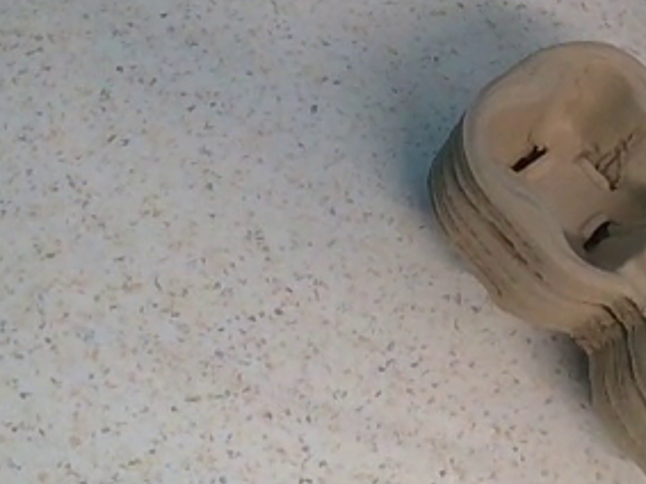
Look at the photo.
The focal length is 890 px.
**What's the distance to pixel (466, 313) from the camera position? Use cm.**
About 42.8 centimeters.

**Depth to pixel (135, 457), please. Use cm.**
About 37.9 centimeters.

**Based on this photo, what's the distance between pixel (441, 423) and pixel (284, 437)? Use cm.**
About 7.1 centimeters.

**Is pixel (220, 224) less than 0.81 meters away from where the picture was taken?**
Yes.

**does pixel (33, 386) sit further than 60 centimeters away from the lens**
No.

